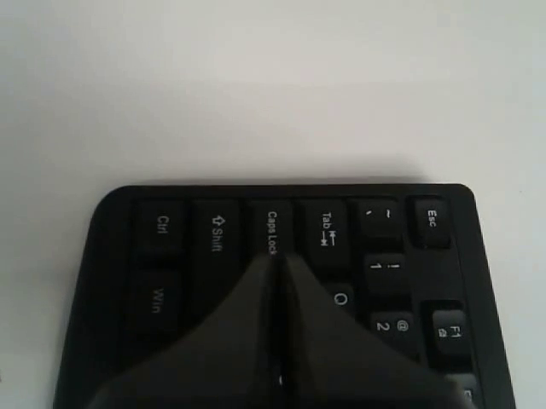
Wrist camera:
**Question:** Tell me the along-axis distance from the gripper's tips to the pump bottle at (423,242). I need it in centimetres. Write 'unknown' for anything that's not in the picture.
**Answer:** unknown

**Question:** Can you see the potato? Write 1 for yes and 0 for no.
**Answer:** 0

